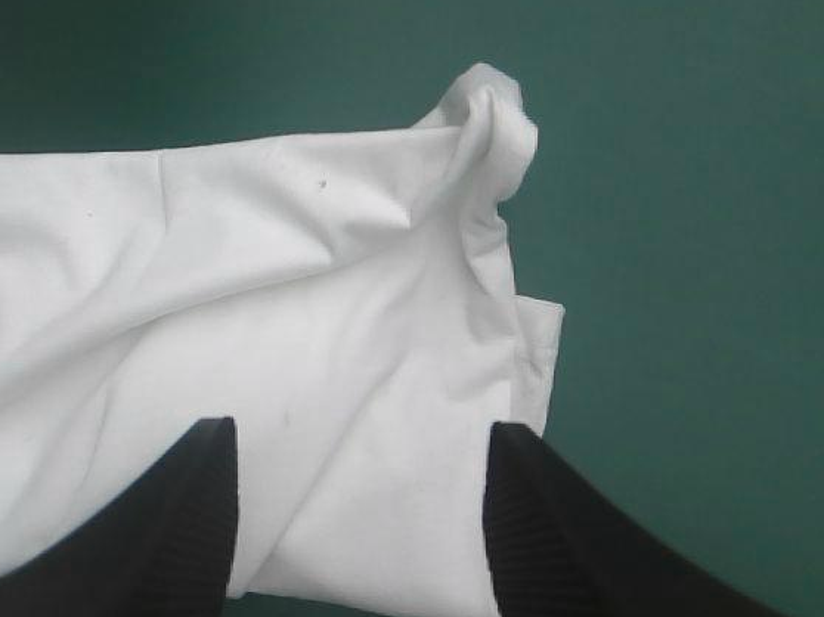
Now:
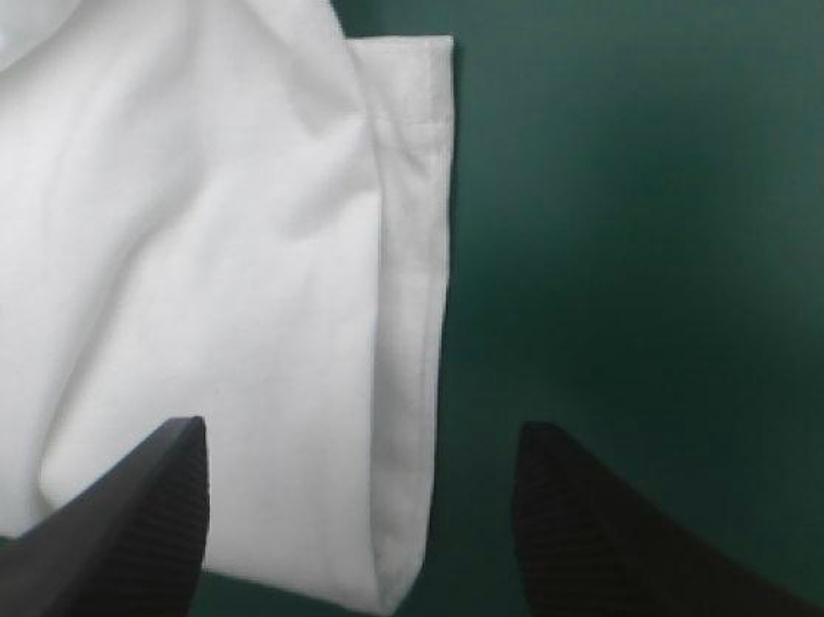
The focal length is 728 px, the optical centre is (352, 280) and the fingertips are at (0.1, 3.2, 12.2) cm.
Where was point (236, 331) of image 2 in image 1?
[419, 455]
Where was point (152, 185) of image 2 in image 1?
[388, 357]
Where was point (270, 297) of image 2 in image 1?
[442, 435]
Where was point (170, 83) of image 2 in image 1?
[404, 300]
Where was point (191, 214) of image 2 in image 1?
[395, 378]
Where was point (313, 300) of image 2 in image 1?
[470, 441]
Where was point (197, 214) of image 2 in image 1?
[398, 379]
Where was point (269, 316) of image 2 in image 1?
[440, 447]
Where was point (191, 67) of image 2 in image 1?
[416, 292]
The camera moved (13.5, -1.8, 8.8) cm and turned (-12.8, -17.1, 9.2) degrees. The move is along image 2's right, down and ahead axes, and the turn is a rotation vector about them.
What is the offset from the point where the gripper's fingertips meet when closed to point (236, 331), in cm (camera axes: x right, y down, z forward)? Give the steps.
Same point in image 1: (419, 455)
Lens distortion: small
With the camera's turn undone = (419, 455) rotated by (12.8, 17.1, -9.2) degrees = (662, 264)
Parallax in x = 662 − 236 = 426 px
Pixels from centre = 662 − 352 = 310 px
Depth = (focal length × move right − pixels from centre × move ahead) ÷ parallax = (728 × 13.5 − 310 × 8.8) ÷ 426 = (9828 − 2728) ÷ 426 = 7100 ÷ 426 = 16.7 cm
Right of the camera = (x − centre x) × depth ÷ focal length = (236 − 352) × 16.7 ÷ 728 = -2.7 cm
Down from the camera = (y − centre y) × depth ÷ focal length = (331 − 280) × 16.7 ÷ 728 = 1.2 cm
Offset = (right, down, depth) − fingertips = (-2.7, 1.2, 16.7) − (0.1, 3.2, 12.2) = (-2.8, -2.0, 4.5) cm
Between the fingers? no
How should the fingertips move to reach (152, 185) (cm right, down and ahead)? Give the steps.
Same point in image 1: (388, 357)
Lens distortion: small
With the camera's turn undone = (388, 357) rotated by (12.8, 17.1, -9.2) degrees = (616, 167)
Parallax in x = 616 − 152 = 464 px
Pixels from centre = 616 − 352 = 264 px
Depth = (focal length × move right − pixels from centre × move ahead) ÷ parallax = (728 × 13.5 − 264 × 8.8) ÷ 464 = (9828 − 2323.2) ÷ 464 = 7504.8 ÷ 464 = 16.2 cm
Right of the camera = (x − centre x) × depth ÷ focal length = (152 − 352) × 16.2 ÷ 728 = -4.5 cm
Down from the camera = (y − centre y) × depth ÷ focal length = (185 − 280) × 16.2 ÷ 728 = -2.1 cm
Offset = (right, down, depth) − fingertips = (-4.5, -2.1, 16.2) − (0.1, 3.2, 12.2) = (-4.6, -5.3, 4.0) cm
Between the fingers? no
